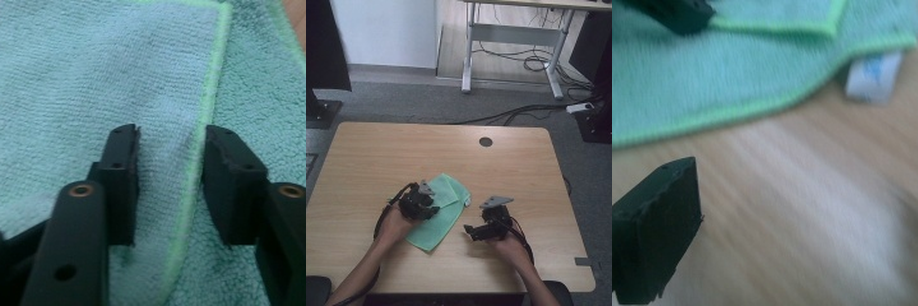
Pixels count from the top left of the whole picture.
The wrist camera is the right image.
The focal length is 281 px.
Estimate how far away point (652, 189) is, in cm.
7.0
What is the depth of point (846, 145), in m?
0.124
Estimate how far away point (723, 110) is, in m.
0.132
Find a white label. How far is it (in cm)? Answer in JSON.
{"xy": [871, 76], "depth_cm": 13.3}
